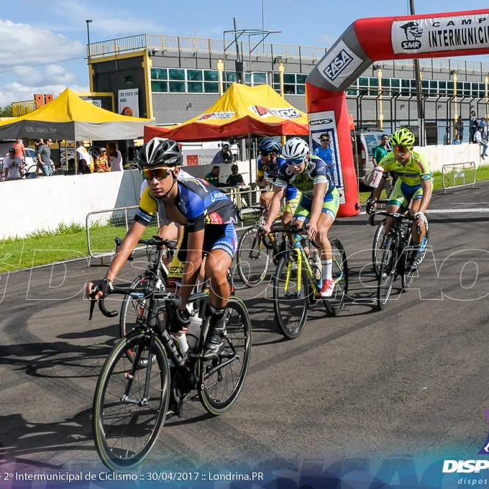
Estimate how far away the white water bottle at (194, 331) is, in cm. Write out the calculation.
Edges: (197, 313), (190, 348)
Real size ≈ 25.7 cm
Size in pixels = √((197 − 190)² + (348 − 313)²) = 36 px
Focal length ≈ 680 px
Depth = focal length × real size ÷ size in pixels = 680 × 25.7 ÷ 36 = 485.4 cm
